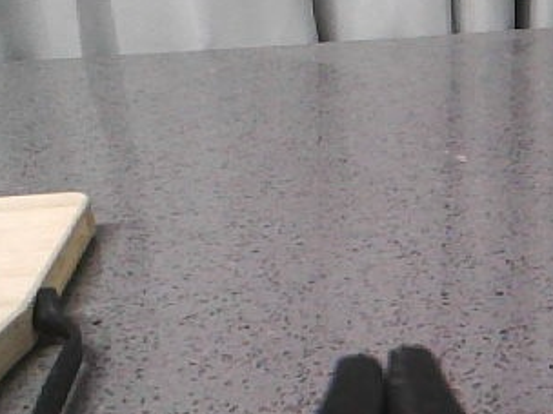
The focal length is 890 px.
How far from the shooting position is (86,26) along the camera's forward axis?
2.428 feet

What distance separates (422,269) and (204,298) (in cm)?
8.5

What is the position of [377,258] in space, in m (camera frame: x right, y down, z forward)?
(0.041, 0.021, 0.363)

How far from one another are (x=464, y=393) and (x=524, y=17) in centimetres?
51.3

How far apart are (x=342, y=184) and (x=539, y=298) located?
142 millimetres

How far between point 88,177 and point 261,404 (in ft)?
0.756

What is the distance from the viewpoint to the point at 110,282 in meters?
0.369

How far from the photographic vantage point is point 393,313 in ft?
1.059

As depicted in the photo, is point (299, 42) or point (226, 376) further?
point (299, 42)

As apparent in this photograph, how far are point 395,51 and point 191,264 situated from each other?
35.0cm

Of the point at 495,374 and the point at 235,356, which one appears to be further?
the point at 235,356

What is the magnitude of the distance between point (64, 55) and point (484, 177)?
427mm

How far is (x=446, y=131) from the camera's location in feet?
1.622

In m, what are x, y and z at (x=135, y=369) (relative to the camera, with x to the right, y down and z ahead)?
(-0.046, 0.054, 0.309)

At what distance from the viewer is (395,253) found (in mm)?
366

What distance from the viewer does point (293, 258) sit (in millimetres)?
371

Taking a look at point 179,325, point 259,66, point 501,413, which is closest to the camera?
point 501,413

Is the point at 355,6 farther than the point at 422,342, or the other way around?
the point at 355,6

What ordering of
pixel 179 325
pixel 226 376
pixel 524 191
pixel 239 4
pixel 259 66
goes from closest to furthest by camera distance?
pixel 226 376 < pixel 179 325 < pixel 524 191 < pixel 259 66 < pixel 239 4

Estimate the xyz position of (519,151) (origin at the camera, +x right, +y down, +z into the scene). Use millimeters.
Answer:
(128, -29, 458)

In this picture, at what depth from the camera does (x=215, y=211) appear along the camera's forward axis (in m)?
0.424

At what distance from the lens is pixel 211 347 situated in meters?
0.315

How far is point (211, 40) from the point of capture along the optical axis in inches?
28.25
